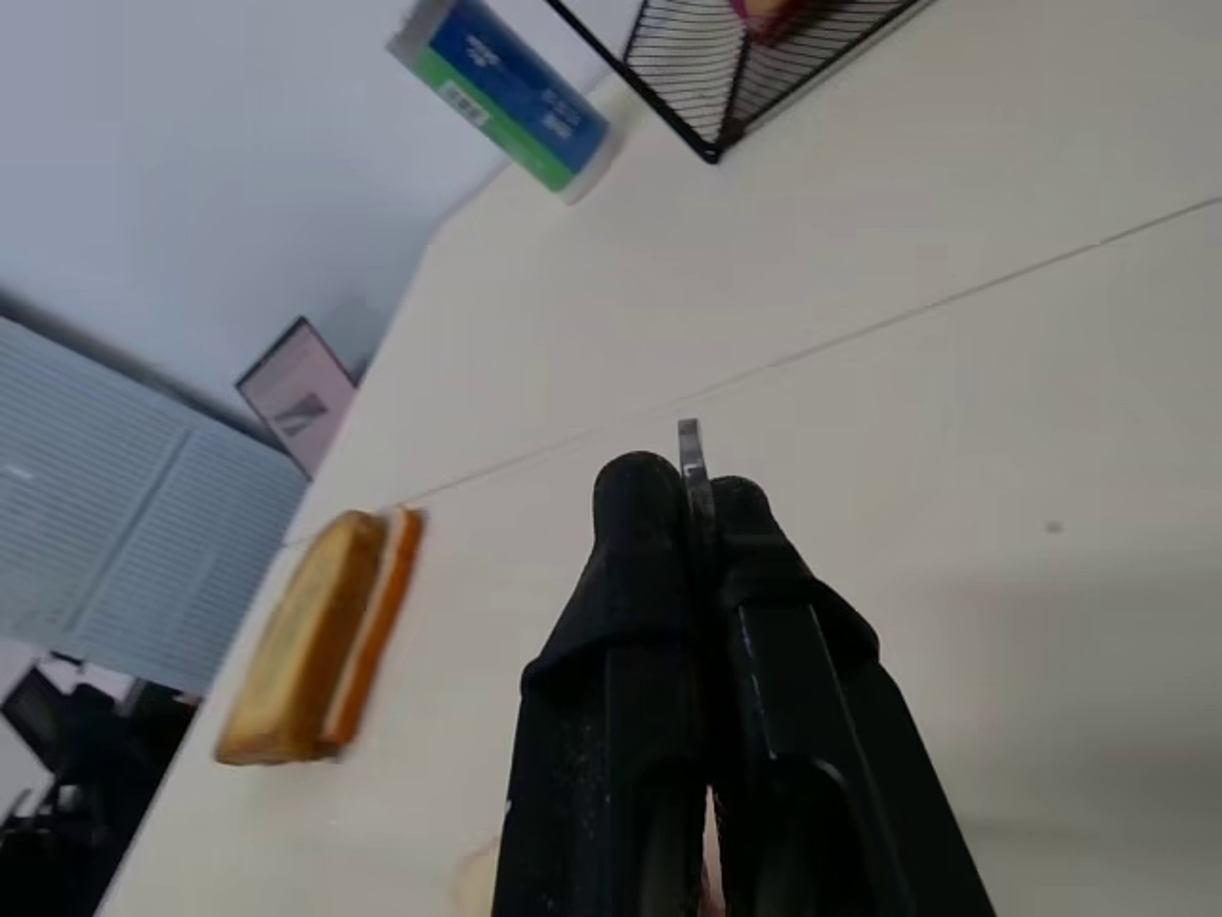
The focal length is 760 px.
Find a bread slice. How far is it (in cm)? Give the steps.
Location: (281, 705)
Opposite edges: (265, 763), (369, 517)
Apparent span = sqrt((369 - 265)^2 + (763 - 517)^2) = 267 px
Physical span ≈ 14.0 cm
Depth = focal length * physical span / apparent span = 760 * 14.0 / 267 = 39.9 cm
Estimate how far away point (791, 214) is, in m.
0.299
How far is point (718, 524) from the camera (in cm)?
8.4
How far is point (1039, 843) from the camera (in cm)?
13.2
